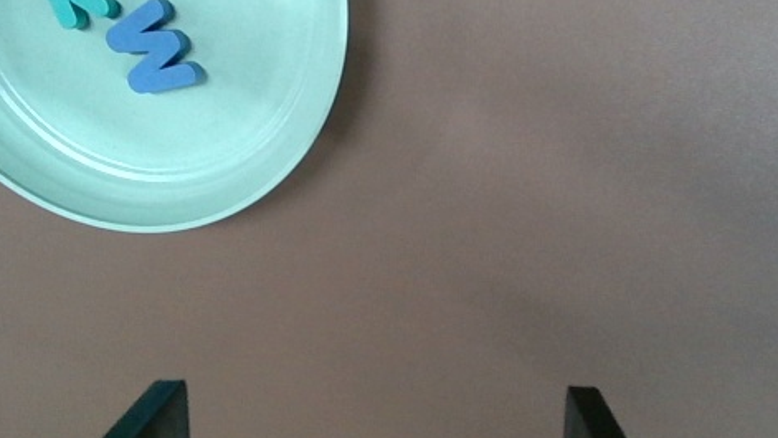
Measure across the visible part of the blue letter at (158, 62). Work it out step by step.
True span ≈ 3.6 cm
Edges: (132, 12), (173, 90)
Span in pixels = sqrt((173 - 132)^2 + (90 - 12)^2) = 88 px
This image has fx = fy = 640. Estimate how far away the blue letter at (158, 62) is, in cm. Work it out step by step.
Distance from the camera = focal length * true span / span in pixels = 640 * 3.6 / 88 = 26.2 cm
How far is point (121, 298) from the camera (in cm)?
33.5
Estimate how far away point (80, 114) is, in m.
0.296
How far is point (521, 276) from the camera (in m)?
0.311
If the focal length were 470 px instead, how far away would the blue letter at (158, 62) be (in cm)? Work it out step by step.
Distance from the camera = focal length * true span / span in pixels = 470 * 3.6 / 88 = 19.2 cm
